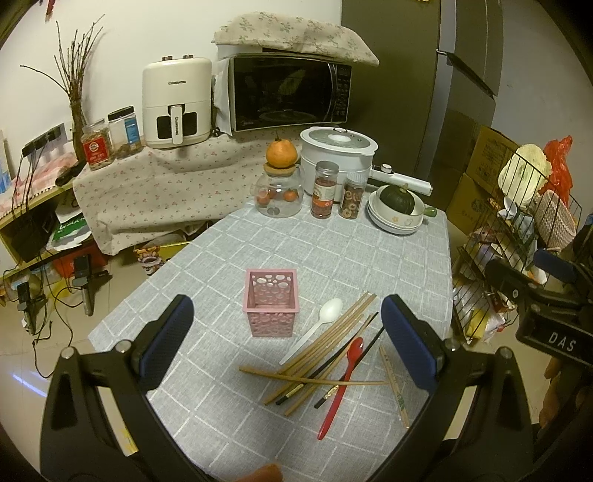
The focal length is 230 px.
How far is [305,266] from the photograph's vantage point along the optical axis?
0.489m

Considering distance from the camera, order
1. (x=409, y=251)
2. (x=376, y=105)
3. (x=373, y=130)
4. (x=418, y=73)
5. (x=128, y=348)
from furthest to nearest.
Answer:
(x=373, y=130)
(x=376, y=105)
(x=418, y=73)
(x=409, y=251)
(x=128, y=348)

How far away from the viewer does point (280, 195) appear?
0.590 meters

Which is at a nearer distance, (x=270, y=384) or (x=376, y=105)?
(x=270, y=384)

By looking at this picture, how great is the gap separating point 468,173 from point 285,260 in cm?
113.2

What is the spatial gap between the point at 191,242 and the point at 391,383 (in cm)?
52.1

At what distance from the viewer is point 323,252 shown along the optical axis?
52.2 centimetres

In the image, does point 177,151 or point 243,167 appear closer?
point 177,151

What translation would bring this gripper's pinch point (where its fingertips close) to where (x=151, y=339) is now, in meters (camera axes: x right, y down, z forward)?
(-0.052, 0.006, -0.060)

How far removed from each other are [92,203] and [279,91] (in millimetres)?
705

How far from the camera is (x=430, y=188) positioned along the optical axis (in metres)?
0.595

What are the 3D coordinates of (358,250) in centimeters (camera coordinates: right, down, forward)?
(17.3, 4.0, 53.1)

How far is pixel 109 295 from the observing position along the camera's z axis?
25.47 inches

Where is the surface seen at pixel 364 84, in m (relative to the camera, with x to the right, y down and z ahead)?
(0.347, -0.667, 0.817)

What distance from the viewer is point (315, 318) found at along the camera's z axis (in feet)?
1.292

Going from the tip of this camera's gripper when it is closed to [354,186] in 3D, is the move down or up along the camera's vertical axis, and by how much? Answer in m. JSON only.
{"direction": "up", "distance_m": 0.159}

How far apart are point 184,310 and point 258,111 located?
2.219 ft

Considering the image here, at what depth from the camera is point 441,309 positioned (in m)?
0.397

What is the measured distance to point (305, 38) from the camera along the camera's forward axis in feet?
1.670

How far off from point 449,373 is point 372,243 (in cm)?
52.5

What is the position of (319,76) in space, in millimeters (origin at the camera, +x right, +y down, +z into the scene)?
(111, -532, 631)

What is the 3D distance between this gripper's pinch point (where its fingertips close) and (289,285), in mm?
246

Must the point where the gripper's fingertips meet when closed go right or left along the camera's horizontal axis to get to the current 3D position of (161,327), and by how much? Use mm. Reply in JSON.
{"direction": "left", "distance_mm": 51}

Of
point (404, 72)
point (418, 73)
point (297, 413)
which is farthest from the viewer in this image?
point (404, 72)

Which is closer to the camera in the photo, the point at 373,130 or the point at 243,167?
the point at 243,167

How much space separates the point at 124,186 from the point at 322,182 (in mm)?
606

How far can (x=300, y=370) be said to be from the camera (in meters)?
0.316
